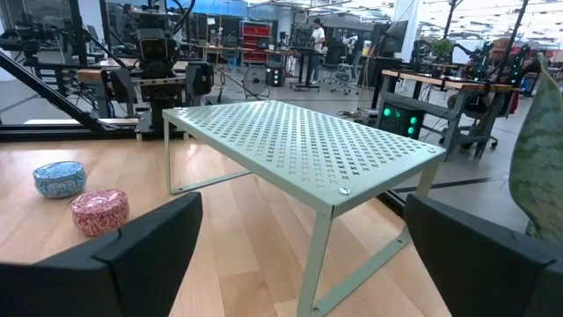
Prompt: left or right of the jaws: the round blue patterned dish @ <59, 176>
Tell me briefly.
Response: That's left.

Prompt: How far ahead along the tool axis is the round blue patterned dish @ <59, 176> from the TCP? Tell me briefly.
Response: Roughly 0.279 m ahead of the tips.

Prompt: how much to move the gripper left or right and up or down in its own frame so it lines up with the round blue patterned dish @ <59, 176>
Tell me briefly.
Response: Move 0.332 m to the left and 0.113 m down.

